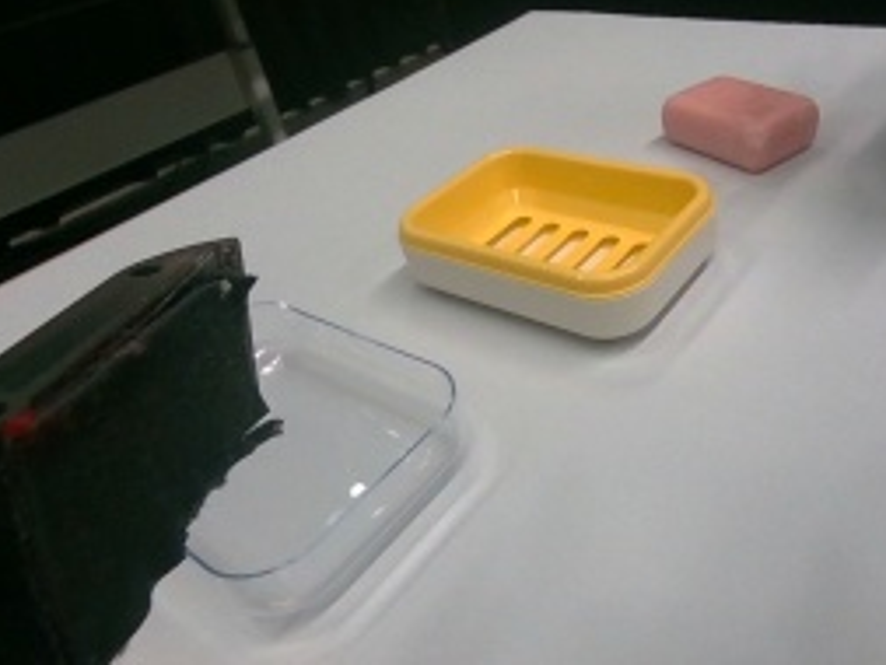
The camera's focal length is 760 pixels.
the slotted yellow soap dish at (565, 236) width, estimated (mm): 136
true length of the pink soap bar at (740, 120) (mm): 83
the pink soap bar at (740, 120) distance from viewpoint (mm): 402
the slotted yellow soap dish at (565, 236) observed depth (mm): 364
